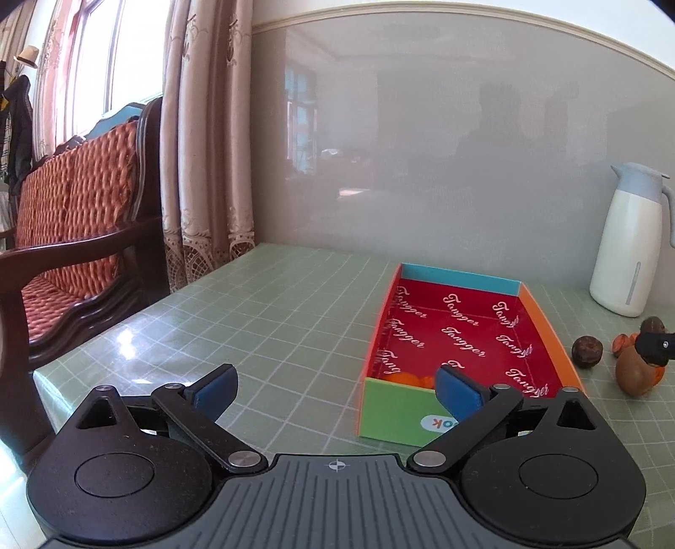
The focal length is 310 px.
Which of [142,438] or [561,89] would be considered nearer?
[142,438]

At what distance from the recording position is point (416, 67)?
1.600 feet

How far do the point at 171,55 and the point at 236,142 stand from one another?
273 mm

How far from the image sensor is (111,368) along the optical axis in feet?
0.839

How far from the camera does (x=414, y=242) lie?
61.7cm

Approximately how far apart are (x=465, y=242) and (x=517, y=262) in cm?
11.4

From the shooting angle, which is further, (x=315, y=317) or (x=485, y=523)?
(x=315, y=317)

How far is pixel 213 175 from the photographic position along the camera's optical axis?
615 millimetres

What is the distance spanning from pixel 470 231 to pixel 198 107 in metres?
0.602

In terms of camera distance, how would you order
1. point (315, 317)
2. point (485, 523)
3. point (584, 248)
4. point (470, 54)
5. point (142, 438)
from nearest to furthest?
point (485, 523), point (142, 438), point (315, 317), point (470, 54), point (584, 248)

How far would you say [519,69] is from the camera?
1.355 ft

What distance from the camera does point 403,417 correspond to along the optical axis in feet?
0.633

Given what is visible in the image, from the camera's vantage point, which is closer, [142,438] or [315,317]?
[142,438]

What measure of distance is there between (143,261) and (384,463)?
0.774 m

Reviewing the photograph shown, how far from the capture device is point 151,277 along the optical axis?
0.681 meters

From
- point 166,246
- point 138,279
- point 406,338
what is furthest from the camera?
point 138,279

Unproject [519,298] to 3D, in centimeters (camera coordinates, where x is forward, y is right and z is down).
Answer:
(35.8, 23.3, 0.8)

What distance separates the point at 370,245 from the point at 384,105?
0.294 metres

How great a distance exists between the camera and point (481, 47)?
423mm

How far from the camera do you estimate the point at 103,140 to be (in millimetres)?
662

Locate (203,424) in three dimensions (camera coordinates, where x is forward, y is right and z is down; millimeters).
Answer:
(72, -35, 34)

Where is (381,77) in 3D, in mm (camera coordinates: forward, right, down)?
(518, 86, -423)

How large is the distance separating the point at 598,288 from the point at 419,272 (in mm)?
367
